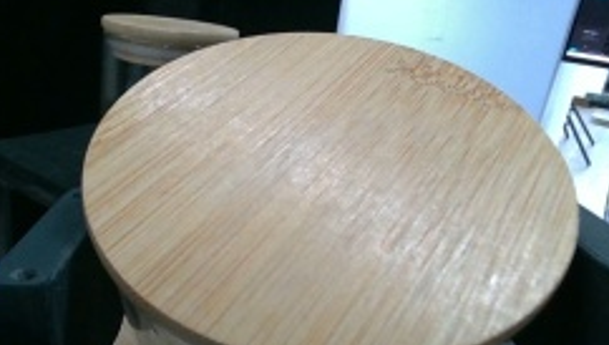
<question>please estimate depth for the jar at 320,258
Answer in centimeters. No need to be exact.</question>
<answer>6</answer>
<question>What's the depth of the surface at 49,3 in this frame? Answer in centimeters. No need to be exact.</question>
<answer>122</answer>
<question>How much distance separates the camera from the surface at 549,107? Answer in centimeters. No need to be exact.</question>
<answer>177</answer>
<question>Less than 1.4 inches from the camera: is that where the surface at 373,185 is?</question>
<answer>No</answer>
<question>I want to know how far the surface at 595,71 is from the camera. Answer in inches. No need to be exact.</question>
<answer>69</answer>
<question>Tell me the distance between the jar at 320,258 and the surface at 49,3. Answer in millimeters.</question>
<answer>1368</answer>
